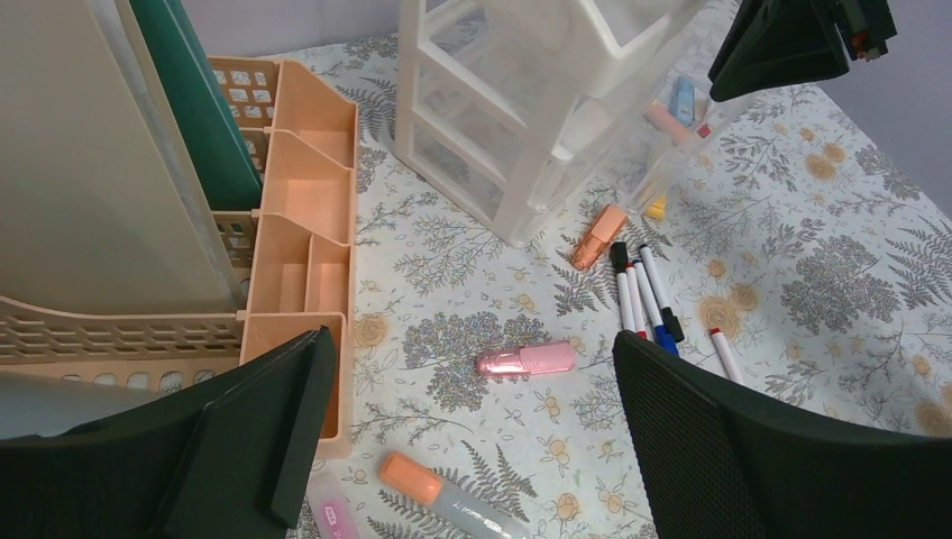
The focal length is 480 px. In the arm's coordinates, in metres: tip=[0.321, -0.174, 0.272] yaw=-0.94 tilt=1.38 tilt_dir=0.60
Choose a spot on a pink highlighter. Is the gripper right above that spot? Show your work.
Pink highlighter: at (537, 358)
Spot straight below the gripper: (425, 458)
Error right in the image ≈ 0.089 m
Error up in the image ≈ 0.080 m
Image right, in the arm's axes = (cos(yaw), sin(yaw)) = (cos(-0.94), sin(-0.94)) = (0.590, -0.808)
Image up, in the arm's axes = (-sin(yaw), cos(yaw)) = (0.808, 0.590)
Move = error right × image right + error up × image up = 0.089 × (0.590, -0.808) + 0.080 × (0.808, 0.590) = (0.117, -0.025) m
Goal = tip + move = (0.321, -0.174) + (0.117, -0.025) = (0.438, -0.199) m
Length of the move = √(0.117² + (-0.025)²) = 0.120 m
Lined up (within 0.02 m)? 0.120 ≥ 0.02, so no
